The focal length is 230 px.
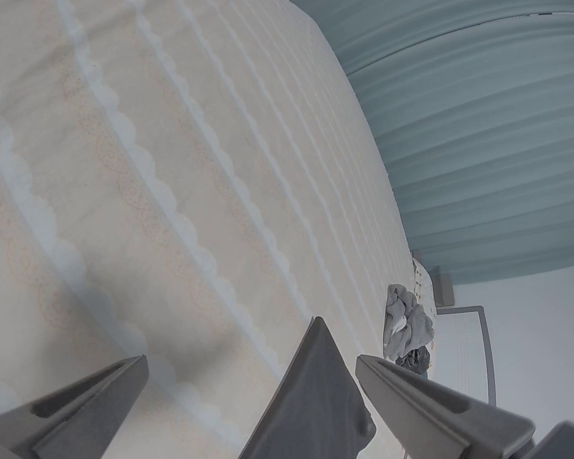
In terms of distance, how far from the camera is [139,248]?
0.120 m

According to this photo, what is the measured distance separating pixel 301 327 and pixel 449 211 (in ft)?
5.314

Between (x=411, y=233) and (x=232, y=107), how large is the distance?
1674 millimetres

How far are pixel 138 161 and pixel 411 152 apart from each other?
158.1cm

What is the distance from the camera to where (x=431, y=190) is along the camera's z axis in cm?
140.5

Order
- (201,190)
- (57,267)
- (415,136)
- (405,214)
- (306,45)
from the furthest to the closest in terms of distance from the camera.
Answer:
(405,214)
(415,136)
(306,45)
(201,190)
(57,267)

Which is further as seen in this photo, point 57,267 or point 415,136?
point 415,136

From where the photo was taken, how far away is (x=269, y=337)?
0.197 metres

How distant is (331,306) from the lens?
31.2 cm

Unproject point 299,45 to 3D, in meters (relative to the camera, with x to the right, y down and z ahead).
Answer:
(0.052, -0.500, 0.534)

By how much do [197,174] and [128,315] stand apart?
117mm

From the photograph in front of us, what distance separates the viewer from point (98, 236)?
10.1 centimetres

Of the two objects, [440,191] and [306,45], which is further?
[440,191]

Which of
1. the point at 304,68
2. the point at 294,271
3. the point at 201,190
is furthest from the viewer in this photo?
the point at 304,68

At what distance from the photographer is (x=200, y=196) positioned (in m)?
0.170

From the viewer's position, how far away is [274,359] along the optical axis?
0.196m

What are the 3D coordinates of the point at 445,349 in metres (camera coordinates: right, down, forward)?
(0.999, 0.700, 1.152)

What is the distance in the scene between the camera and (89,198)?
0.100m

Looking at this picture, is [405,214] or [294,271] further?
[405,214]

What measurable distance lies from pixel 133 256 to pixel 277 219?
15.6 cm

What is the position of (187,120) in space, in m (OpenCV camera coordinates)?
(-0.082, -0.097, 0.175)

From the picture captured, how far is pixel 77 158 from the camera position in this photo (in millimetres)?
97

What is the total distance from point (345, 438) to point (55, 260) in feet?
1.386
